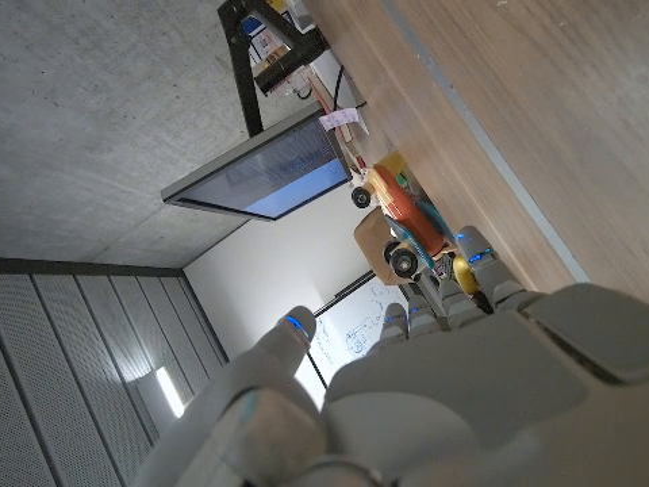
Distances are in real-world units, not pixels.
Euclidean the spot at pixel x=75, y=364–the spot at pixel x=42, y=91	109.8 cm
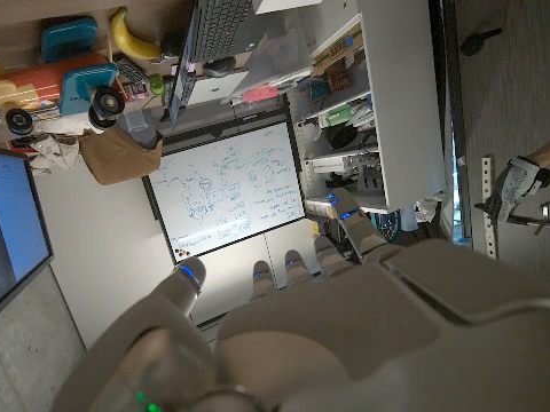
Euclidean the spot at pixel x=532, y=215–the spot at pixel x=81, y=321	303.7 cm
